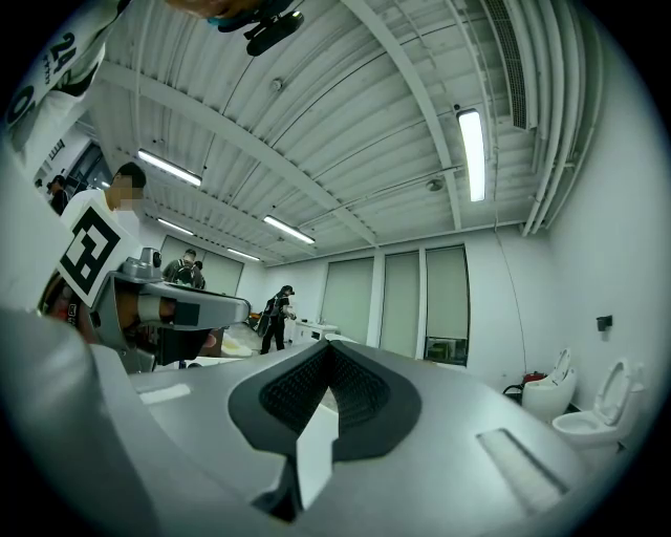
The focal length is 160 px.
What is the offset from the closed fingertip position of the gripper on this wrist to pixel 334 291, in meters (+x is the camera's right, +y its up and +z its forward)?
(0.028, -0.610, 3.899)

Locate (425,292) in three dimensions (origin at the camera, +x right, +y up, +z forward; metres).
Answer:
(1.644, -0.489, 2.623)

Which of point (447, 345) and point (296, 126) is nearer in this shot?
point (296, 126)

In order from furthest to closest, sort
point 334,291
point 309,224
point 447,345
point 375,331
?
1. point 334,291
2. point 309,224
3. point 375,331
4. point 447,345

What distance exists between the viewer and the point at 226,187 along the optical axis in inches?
89.42

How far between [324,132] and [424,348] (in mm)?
3400

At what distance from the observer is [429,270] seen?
107.16 inches

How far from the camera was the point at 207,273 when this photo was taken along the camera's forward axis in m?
4.467

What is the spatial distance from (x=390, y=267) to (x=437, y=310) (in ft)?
4.195

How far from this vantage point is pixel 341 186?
2.121m

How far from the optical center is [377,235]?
3.308 meters

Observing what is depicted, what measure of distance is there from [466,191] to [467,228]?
2.410 ft

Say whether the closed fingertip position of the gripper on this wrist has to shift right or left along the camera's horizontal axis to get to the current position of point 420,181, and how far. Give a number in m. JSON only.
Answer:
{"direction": "right", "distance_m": 1.067}

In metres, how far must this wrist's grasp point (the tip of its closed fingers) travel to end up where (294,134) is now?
2.007

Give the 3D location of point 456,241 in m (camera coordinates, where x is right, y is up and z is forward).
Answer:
(2.210, 0.421, 2.441)

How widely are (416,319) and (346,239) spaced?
2266mm

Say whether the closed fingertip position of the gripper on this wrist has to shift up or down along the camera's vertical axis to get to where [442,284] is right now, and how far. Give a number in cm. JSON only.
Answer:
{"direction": "down", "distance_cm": 29.6}

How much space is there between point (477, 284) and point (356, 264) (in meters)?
2.520

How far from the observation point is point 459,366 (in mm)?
1872

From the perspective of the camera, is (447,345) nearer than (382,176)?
No

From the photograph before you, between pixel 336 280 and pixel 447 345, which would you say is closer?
pixel 447 345

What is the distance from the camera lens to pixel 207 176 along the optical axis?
78.92 inches

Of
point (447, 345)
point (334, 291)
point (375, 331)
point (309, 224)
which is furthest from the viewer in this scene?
point (334, 291)

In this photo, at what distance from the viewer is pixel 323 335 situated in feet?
10.324

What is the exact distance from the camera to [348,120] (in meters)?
1.212

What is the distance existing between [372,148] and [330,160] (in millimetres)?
524

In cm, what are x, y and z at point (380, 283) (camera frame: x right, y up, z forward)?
(94.8, -38.6, 319.7)
